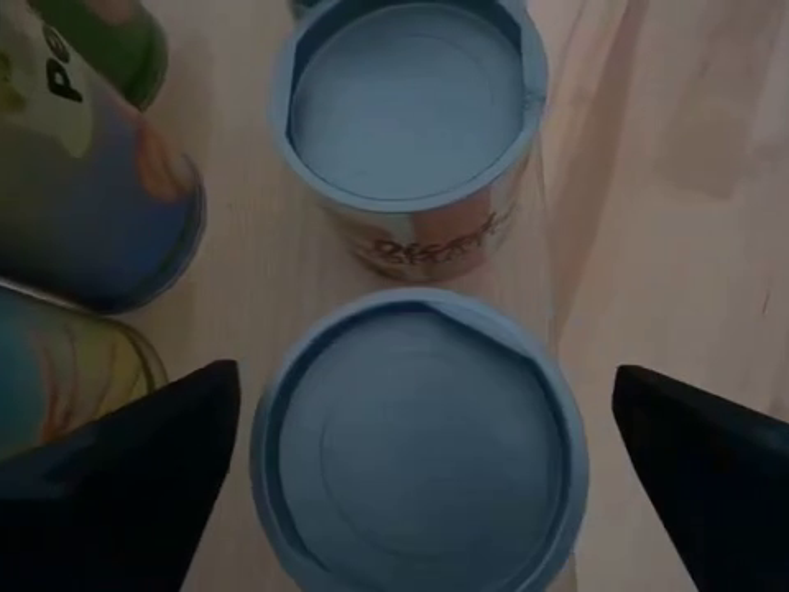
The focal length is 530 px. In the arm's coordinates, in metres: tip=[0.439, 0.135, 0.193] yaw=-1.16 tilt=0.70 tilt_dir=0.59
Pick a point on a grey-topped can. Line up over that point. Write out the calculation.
Grey-topped can: pixel (421, 436)
Spot straight below the gripper: (440, 394)
Offset right in the picture ≈ -0.004 m
Offset up in the picture ≈ -0.009 m
Picture right, in the arm's axes = (cos(yaw), sin(yaw)) = (cos(-1.16), sin(-1.16)) = (0.399, -0.917)
Picture up, in the arm's axes = (-sin(yaw), cos(yaw)) = (0.917, 0.399)
Move = offset right × picture right + offset up × picture up = -0.004 × (0.399, -0.917) + (-0.009) × (0.917, 0.399) = (-0.010, 0.000) m
New position = tip + move = (0.439, 0.135) + (-0.010, 0.000) = (0.429, 0.135) m
Distance to move = √((-0.010)² + 0.000²) = 0.010 m
Lined up before moving (within 0.02 m)? 0.010 < 0.02, so yes
